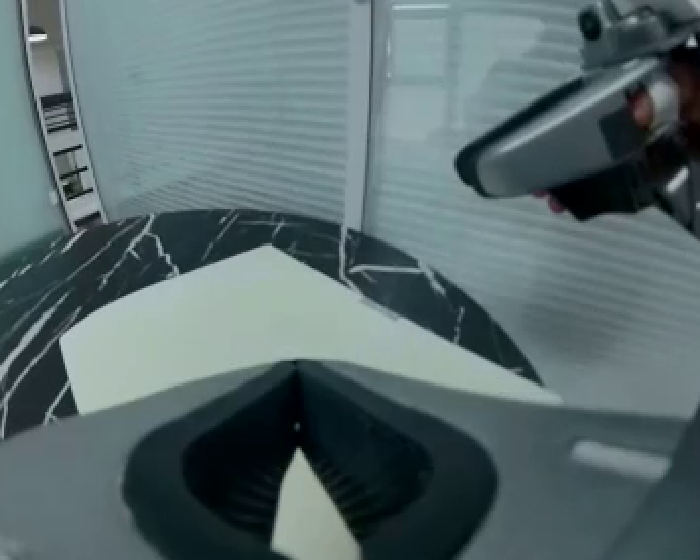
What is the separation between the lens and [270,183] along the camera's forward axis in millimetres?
573

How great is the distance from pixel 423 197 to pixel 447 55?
8.25 inches

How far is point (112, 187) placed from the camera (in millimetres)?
856

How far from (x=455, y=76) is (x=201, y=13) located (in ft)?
1.596

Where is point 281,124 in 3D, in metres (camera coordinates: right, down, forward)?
(-0.116, -0.275, 0.488)

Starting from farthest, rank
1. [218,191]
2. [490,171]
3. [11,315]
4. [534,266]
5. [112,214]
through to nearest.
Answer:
[112,214]
[218,191]
[534,266]
[11,315]
[490,171]

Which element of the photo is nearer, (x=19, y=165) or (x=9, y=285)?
(x=9, y=285)

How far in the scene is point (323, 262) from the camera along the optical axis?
1.426 feet

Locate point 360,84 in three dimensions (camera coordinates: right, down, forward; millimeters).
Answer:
(24, -272, 378)

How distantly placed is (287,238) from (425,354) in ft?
0.995

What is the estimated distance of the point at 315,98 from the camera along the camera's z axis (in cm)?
43.7

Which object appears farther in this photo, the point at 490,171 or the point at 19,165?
the point at 19,165

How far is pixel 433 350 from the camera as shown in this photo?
0.832 feet

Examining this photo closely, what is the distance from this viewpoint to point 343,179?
1.647 ft

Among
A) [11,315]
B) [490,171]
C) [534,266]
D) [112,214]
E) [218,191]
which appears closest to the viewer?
[490,171]

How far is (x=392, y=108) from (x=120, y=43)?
29.52 inches

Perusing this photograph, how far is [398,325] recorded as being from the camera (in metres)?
0.273

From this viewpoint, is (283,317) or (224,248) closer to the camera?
(283,317)

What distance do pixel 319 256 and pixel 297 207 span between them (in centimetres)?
18.0

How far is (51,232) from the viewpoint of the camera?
1.378 meters

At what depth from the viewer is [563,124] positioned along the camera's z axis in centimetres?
11.3

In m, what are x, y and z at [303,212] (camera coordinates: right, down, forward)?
(-0.088, -0.131, 0.579)

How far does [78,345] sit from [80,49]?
1.069 meters
